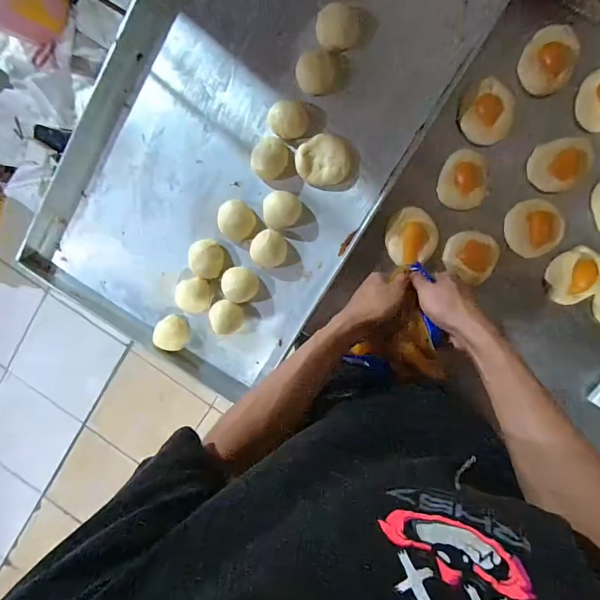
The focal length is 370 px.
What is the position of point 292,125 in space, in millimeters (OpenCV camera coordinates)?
(-12, -250, 524)

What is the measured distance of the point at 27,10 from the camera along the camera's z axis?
70.7 centimetres

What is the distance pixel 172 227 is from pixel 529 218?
52.1 cm

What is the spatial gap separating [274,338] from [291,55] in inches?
16.36

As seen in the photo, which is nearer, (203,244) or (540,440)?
(540,440)

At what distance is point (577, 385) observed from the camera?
53.0cm

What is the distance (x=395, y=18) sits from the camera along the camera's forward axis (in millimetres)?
504

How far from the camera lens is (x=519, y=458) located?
0.361 metres

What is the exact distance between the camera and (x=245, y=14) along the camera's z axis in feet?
1.742

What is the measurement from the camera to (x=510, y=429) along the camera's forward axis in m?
0.371

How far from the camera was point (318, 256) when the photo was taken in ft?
1.837

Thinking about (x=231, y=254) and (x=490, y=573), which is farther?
(x=231, y=254)

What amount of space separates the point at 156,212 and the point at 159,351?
0.722 feet

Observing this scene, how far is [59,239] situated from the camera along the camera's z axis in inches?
24.13

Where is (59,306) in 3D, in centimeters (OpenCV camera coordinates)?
(-98.1, 2.6, 149.9)

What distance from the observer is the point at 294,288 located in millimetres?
571

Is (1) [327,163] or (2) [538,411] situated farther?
(1) [327,163]

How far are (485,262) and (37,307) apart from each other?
1.688 meters

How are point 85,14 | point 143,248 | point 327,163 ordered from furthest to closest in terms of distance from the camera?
point 85,14
point 143,248
point 327,163

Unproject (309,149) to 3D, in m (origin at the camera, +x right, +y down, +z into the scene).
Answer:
(0.014, -0.214, 0.523)

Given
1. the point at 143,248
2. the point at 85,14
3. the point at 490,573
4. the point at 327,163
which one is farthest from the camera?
the point at 85,14

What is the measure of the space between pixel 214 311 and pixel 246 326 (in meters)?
0.054

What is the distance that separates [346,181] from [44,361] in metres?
1.610
